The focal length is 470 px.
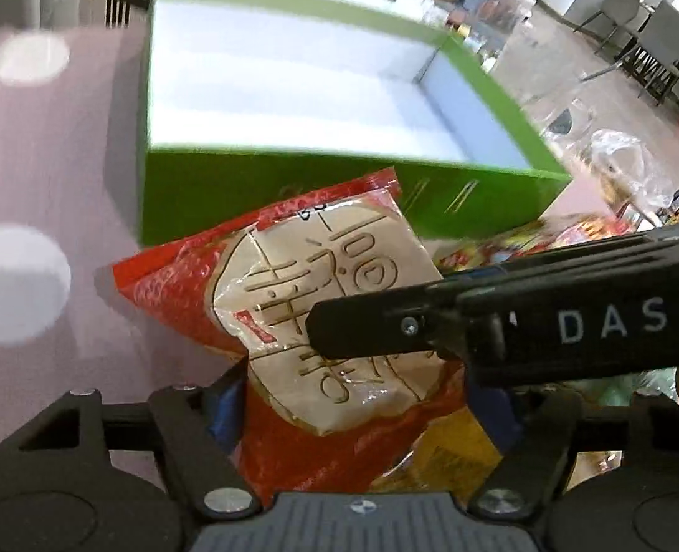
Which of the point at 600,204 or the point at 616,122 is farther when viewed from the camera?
the point at 616,122

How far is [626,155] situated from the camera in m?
0.61

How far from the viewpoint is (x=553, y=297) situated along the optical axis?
0.245ft

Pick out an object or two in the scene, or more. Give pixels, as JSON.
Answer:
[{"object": "red snack packet", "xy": [301, 312]}, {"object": "green box", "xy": [301, 187]}]

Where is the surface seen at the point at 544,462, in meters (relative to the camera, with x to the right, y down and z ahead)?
(0.034, 0.032, 0.069)

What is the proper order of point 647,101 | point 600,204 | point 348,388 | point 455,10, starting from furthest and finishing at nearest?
point 647,101 → point 455,10 → point 600,204 → point 348,388

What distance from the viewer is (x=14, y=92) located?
0.25 m

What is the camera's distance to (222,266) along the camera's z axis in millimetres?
153

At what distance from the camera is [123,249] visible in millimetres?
226

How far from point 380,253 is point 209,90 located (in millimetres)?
236

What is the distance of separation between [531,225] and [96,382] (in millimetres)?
295

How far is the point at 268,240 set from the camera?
157mm

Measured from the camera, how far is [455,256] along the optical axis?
0.973ft

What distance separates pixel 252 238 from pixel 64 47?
29.4 centimetres

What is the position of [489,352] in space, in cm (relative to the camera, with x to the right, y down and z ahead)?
(2.7, 1.4, 8.2)

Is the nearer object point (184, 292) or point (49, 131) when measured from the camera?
point (184, 292)

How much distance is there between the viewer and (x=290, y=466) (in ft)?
0.47

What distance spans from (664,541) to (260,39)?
40.6 cm
